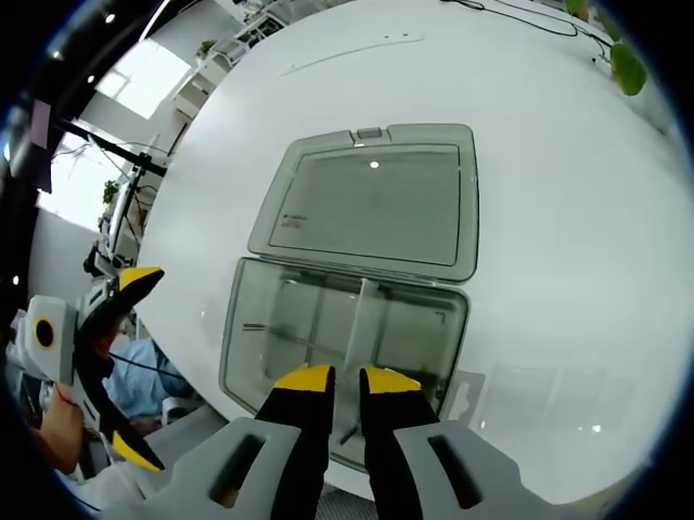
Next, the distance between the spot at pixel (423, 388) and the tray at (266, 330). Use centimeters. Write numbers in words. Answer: fourteen centimetres
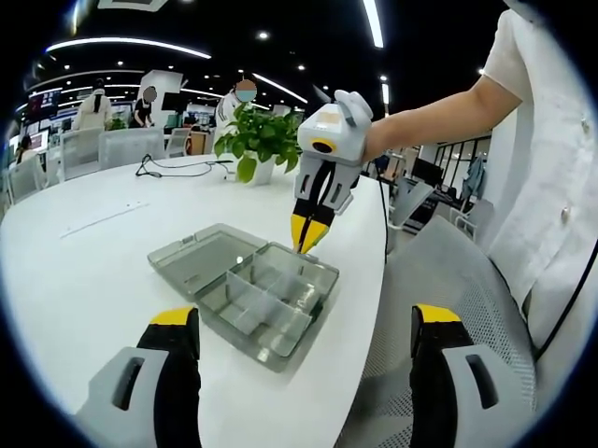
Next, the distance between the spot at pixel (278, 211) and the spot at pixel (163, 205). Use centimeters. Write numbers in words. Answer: thirty-one centimetres
